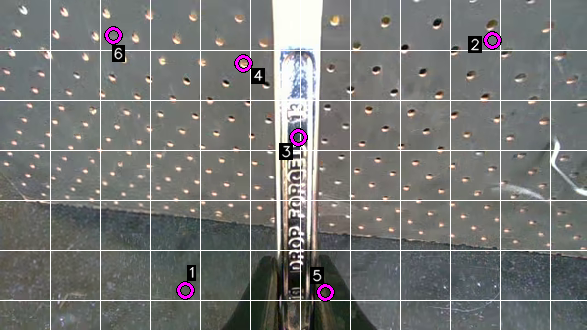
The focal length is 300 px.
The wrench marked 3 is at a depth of 7.3 centimeters.
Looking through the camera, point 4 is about 17.9 centimeters away.
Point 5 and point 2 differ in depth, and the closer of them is point 5.
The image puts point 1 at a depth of 24.2 centimeters.
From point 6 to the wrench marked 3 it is 16.4 centimeters.
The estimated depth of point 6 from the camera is 17.5 centimeters.
